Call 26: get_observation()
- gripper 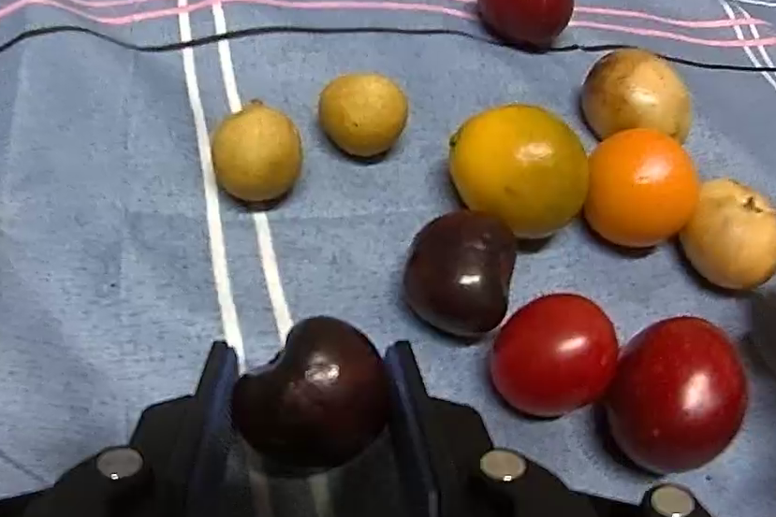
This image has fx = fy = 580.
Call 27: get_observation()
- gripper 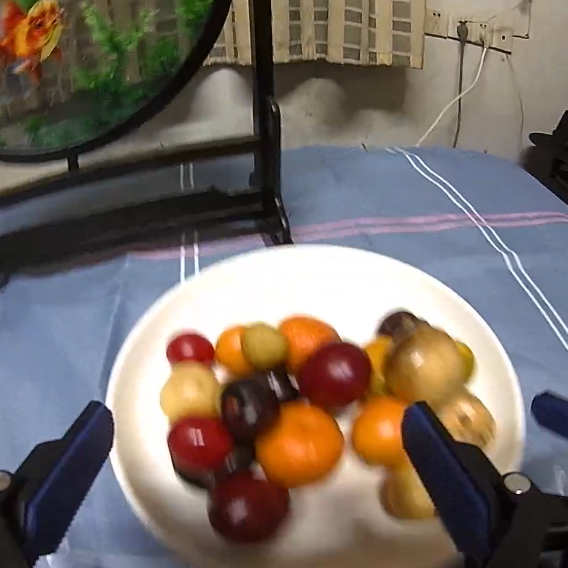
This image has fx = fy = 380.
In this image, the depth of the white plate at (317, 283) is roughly 29.3 cm.
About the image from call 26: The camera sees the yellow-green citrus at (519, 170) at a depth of 14.7 cm.
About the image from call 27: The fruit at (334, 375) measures 3.8 cm across.
